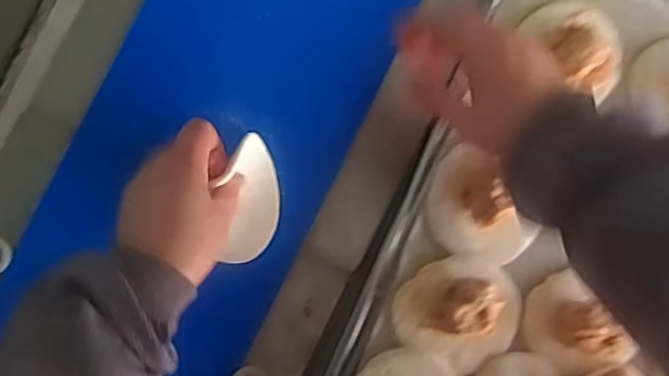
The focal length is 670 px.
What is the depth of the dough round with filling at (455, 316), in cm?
48.8
